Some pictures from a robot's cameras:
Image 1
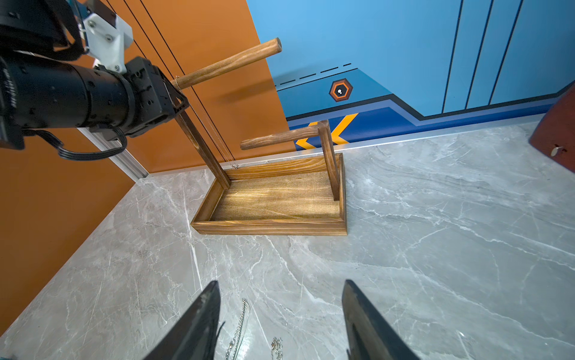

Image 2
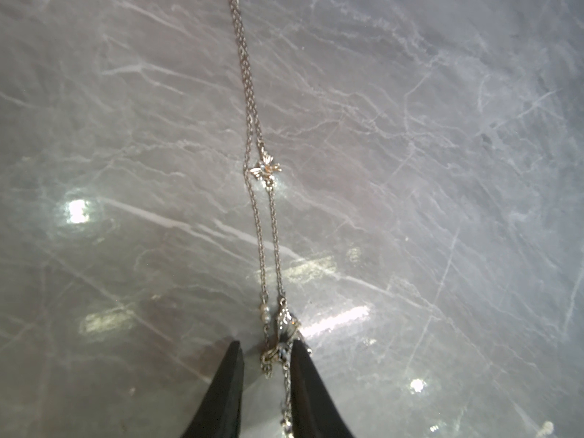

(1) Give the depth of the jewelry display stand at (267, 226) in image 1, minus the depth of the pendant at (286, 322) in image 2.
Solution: 25.9 cm
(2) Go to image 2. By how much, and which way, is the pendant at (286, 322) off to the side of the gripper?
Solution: 0.7 cm to the right
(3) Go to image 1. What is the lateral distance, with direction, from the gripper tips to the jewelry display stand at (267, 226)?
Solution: 2.7 cm to the left
